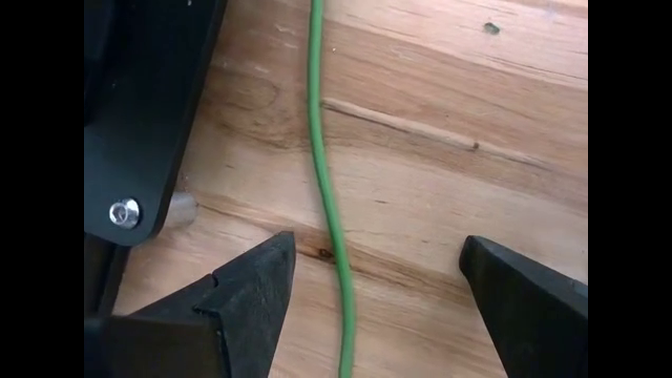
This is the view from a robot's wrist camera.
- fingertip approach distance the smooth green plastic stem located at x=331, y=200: 0.3 inches
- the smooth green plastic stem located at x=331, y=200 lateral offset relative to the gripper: 0.7 inches to the left
